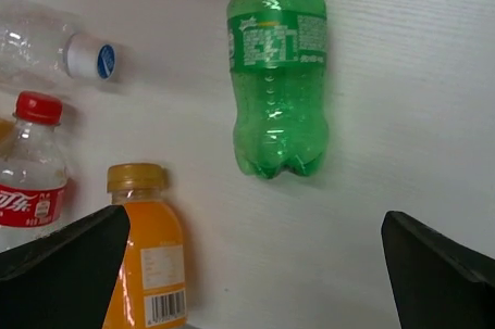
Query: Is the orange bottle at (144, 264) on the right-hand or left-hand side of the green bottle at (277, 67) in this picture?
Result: left
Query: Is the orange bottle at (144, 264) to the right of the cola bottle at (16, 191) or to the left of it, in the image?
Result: right
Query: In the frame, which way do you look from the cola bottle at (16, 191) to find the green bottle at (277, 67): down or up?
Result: up
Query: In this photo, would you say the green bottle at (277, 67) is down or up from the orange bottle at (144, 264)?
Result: up
